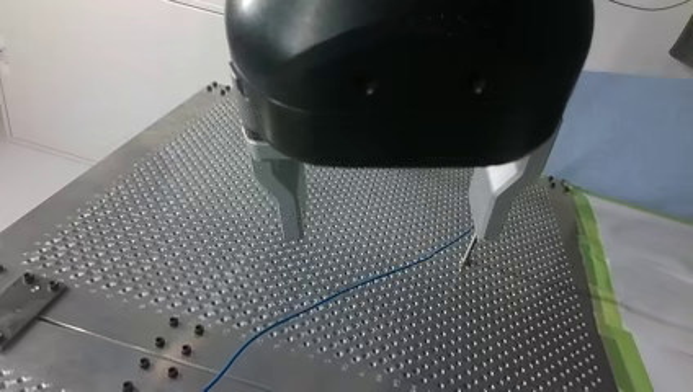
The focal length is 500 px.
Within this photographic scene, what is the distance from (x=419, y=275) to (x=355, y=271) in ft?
0.316

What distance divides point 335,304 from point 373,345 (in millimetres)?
74

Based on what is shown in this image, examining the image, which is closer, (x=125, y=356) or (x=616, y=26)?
(x=125, y=356)

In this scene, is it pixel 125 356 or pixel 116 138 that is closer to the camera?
pixel 125 356

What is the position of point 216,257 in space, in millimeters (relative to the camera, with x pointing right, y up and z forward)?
(-179, -61, 658)

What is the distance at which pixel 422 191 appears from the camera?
92.1 cm

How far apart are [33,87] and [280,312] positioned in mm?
1703

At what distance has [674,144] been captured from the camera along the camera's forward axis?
49.41 inches

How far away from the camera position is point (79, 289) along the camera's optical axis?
0.565 m

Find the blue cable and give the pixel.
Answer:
(342, 291)

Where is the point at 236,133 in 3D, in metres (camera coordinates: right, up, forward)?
(-0.223, 0.151, 0.954)

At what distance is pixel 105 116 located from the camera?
5.923 ft

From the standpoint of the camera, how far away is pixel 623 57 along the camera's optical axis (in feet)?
4.988

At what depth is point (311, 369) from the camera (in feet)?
1.781

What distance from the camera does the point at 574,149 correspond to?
1.282 metres

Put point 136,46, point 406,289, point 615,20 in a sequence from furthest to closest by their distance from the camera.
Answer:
point 136,46 > point 615,20 > point 406,289

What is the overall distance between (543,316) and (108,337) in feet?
1.818

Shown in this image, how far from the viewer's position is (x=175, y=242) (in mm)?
665
